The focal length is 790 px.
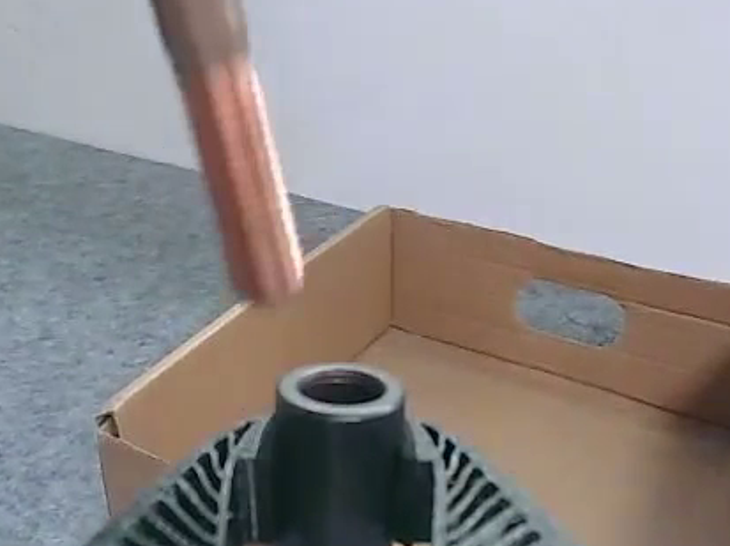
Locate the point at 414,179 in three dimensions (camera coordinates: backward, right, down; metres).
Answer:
(-0.508, 0.032, -0.060)

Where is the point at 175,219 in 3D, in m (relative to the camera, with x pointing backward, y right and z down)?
(-0.515, -0.118, -0.033)

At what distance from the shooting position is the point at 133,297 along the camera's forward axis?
0.429 m

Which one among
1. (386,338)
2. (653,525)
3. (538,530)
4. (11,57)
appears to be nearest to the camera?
(538,530)

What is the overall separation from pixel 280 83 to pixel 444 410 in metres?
0.271

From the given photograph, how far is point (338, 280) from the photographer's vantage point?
0.349 metres

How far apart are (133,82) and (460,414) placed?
1.213ft

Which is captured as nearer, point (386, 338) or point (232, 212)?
point (232, 212)

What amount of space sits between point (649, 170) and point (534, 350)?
13.6cm

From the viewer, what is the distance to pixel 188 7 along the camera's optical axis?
84 millimetres

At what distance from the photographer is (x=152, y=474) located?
0.236 meters

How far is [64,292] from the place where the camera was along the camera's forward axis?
43.1 centimetres

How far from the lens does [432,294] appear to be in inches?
15.34

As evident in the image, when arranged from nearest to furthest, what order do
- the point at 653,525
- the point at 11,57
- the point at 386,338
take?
the point at 653,525 < the point at 386,338 < the point at 11,57

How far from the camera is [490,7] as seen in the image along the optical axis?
43.8 centimetres

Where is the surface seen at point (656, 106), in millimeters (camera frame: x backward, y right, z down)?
(-417, 155, -89)

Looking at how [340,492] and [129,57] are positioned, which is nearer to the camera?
[340,492]

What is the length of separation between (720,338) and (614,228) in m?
0.141

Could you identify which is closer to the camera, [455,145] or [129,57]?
[455,145]

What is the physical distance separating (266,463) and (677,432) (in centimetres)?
27.0

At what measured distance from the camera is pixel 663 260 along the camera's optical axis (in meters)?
0.451

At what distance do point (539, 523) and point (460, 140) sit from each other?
40.2 cm

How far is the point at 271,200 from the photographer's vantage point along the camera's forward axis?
98 millimetres
